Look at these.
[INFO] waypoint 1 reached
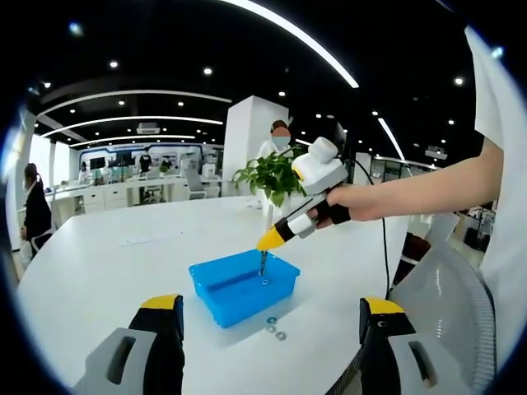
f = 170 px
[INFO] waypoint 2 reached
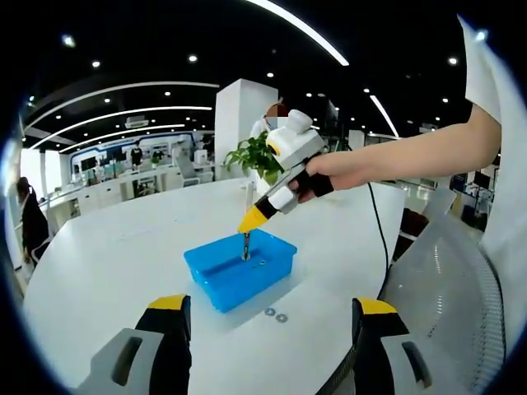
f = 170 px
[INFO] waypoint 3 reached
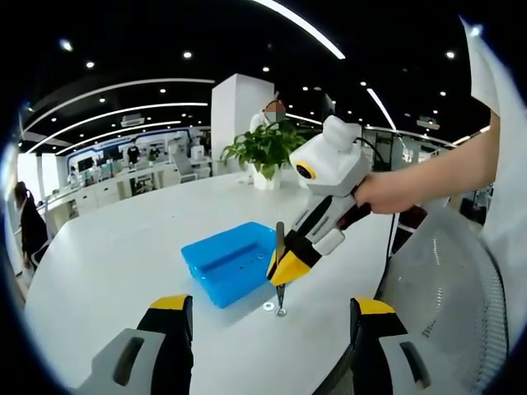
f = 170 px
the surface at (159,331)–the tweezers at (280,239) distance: 0.5 feet
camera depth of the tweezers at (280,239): 0.7 feet
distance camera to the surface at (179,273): 0.9 feet
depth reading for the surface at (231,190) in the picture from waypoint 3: 2.7 feet
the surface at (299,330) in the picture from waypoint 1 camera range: 0.7 feet
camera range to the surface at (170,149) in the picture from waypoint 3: 8.0 feet
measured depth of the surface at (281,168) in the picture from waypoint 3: 2.5 feet
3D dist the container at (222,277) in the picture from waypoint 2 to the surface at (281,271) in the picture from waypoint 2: 0.4 feet
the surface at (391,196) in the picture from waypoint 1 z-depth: 0.7 feet
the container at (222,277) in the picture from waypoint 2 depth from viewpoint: 0.9 feet
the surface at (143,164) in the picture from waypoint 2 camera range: 10.5 feet
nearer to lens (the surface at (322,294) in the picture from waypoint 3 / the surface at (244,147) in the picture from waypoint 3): The surface at (322,294) in the picture from waypoint 3
